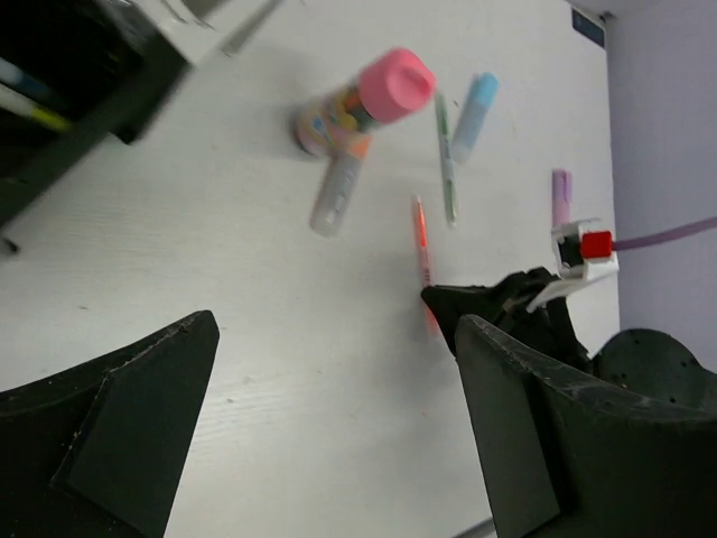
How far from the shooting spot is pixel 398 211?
0.44 metres

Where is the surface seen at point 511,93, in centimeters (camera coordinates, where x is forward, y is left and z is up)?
(56.3, -20.8, 23.1)

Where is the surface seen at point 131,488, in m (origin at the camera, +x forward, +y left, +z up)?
(0.095, 0.048, -0.047)

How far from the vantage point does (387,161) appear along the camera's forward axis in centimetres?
43.5

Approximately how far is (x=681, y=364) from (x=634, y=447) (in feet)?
0.86

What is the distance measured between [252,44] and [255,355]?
9.91 inches

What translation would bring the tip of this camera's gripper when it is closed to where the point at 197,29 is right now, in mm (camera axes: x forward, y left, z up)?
(50, 64, 128)

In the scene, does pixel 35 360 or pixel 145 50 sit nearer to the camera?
pixel 145 50

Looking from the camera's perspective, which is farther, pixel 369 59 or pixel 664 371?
pixel 369 59

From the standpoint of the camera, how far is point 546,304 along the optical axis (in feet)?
1.16

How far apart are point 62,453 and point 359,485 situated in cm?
37.4

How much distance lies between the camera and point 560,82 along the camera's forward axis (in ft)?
2.09

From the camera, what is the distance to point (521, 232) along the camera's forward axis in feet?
1.85

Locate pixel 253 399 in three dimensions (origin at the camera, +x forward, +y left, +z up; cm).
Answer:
(34.7, 7.6, -10.0)

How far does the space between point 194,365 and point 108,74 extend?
0.516 feet

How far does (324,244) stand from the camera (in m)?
0.39

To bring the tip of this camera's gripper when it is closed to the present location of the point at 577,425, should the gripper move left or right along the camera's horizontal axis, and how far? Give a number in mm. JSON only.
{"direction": "right", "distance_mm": 42}

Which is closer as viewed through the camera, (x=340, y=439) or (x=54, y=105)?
(x=54, y=105)

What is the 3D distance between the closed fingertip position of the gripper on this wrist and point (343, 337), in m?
0.25

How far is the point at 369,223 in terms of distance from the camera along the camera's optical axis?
0.42m

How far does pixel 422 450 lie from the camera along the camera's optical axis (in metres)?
0.45

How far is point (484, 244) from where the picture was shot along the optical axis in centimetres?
52.0

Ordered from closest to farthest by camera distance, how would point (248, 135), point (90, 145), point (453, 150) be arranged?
point (90, 145)
point (248, 135)
point (453, 150)

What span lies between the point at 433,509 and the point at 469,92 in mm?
466

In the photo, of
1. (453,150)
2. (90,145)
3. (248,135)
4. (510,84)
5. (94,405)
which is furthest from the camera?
(510,84)

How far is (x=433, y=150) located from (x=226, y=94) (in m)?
0.23

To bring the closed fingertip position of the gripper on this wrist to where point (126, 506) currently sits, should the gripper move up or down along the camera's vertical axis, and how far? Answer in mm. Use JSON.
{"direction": "down", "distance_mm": 33}
